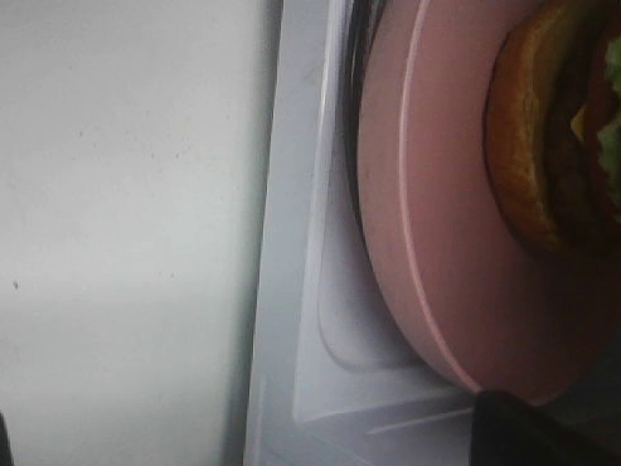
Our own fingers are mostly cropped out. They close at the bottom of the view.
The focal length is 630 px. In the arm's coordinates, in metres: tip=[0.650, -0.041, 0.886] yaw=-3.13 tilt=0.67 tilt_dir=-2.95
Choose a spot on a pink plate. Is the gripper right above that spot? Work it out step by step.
Pink plate: at (498, 314)
Spot straight below the gripper: (8, 303)
Error right in the image: about 0.188 m
Error up in the image: about -0.022 m
Image right, in the arm's axes = (cos(yaw), sin(yaw)) = (cos(-3.13), sin(-3.13)) = (-1.000, -0.012)
Image up, in the arm's axes = (-sin(yaw), cos(yaw)) = (0.012, -1.000)
Move = error right * image right + error up * image up = 0.188 * (-1.000, -0.012) + (-0.022) * (0.012, -1.000) = (-0.188, 0.020) m
Goal = tip + move = (0.650, -0.041) + (-0.188, 0.020) = (0.462, -0.021) m
Length of the move = sqrt((-0.188)^2 + 0.020^2) = 0.189 m
Lined up (within 0.02 m)? 0.189 >= 0.02, so no
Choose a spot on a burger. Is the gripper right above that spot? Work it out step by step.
Burger: at (558, 110)
Spot straight below the gripper: (8, 303)
Error right in the image: about 0.172 m
Error up in the image: about 0.064 m
Image right, in the arm's axes = (cos(yaw), sin(yaw)) = (cos(-3.13), sin(-3.13)) = (-1.000, -0.012)
Image up, in the arm's axes = (-sin(yaw), cos(yaw)) = (0.012, -1.000)
Move = error right * image right + error up * image up = 0.172 * (-1.000, -0.012) + 0.064 * (0.012, -1.000) = (-0.171, -0.066) m
Goal = tip + move = (0.650, -0.041) + (-0.171, -0.066) = (0.479, -0.107) m
Length of the move = sqrt((-0.171)^2 + (-0.066)^2) = 0.183 m
Lined up (within 0.02 m)? 0.183 >= 0.02, so no
